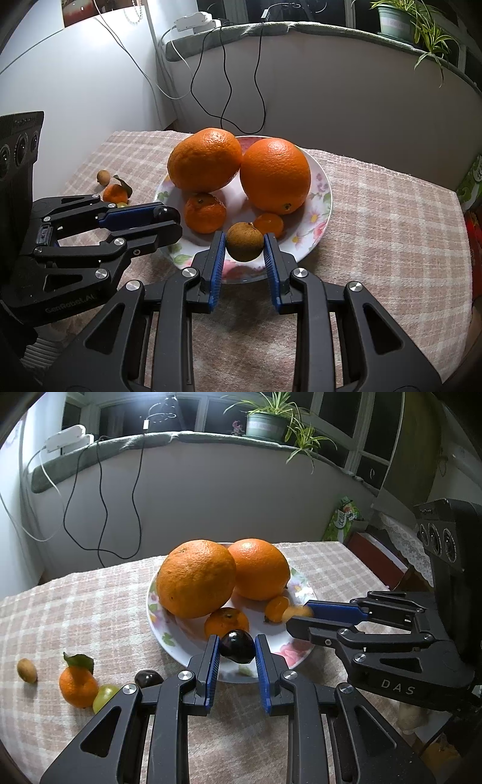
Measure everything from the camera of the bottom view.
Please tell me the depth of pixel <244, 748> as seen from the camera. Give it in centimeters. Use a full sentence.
Seen from the camera, pixel <244, 748> lies at a depth of 10.8cm.

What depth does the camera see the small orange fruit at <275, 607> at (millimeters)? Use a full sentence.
The small orange fruit at <275, 607> sits 185mm from the camera.

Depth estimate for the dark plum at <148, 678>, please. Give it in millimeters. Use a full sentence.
The camera sees the dark plum at <148, 678> at a depth of 120mm.

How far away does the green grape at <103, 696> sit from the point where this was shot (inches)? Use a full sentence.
Along the camera's viewing axis, the green grape at <103, 696> is 3.7in out.

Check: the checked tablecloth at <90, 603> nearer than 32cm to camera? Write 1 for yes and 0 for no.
1

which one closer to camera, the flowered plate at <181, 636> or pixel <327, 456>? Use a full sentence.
Of the flowered plate at <181, 636> and pixel <327, 456>, the shallower in depth is the flowered plate at <181, 636>.

